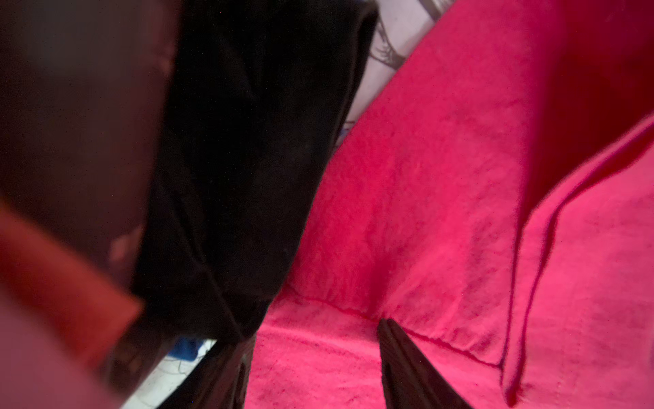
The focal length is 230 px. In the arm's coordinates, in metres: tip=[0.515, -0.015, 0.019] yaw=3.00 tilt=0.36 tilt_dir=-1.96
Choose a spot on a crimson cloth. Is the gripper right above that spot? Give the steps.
Crimson cloth: pixel (480, 230)
Going straight down, the gripper lands at: (318, 329)
Offset right in the picture: about 0.067 m
Offset up in the picture: about 0.038 m
Picture right, in the arm's axes = (cos(yaw), sin(yaw)) = (cos(3.00), sin(3.00)) = (-0.990, 0.141)
Picture up, in the arm's axes = (-sin(yaw), cos(yaw)) = (-0.141, -0.990)
Move = offset right * picture right + offset up * picture up = 0.067 * (-0.990, 0.141) + 0.038 * (-0.141, -0.990) = (-0.072, -0.028) m
New position = tip + move = (0.515, -0.015) + (-0.072, -0.028) = (0.443, -0.043) m
Length of the move = sqrt((-0.072)^2 + (-0.028)^2) = 0.077 m
Lined up (within 0.02 m)? 0.077 >= 0.02, so no
